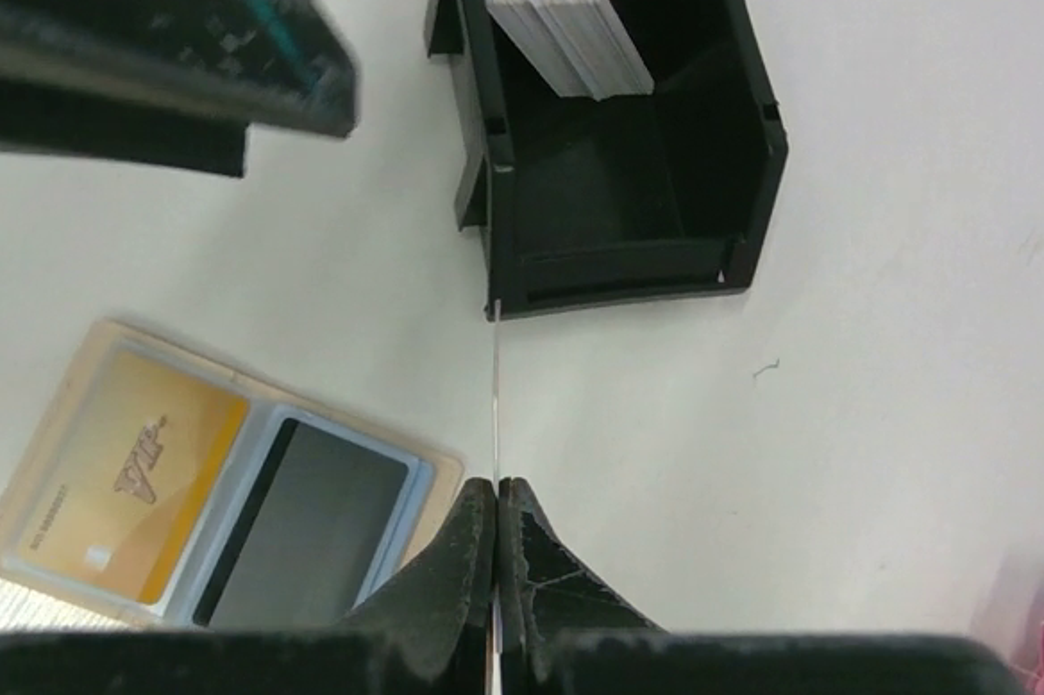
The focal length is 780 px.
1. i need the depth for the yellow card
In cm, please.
29.6
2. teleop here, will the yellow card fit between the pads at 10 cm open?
Yep.
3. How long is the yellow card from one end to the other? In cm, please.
8.6
